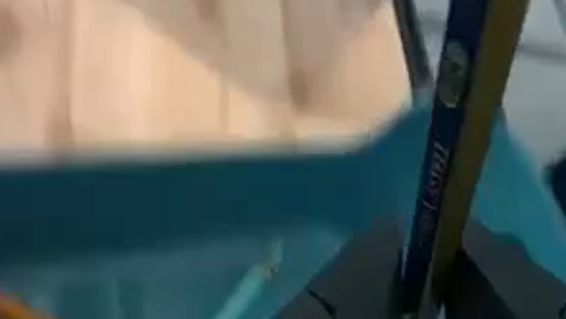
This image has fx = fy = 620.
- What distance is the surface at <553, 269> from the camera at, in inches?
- 9.9 inches
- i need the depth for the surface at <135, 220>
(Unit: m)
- 0.285 meters
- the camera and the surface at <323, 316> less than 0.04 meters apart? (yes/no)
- no
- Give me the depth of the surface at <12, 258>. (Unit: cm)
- 27.7 centimeters
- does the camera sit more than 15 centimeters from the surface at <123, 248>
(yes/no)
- yes
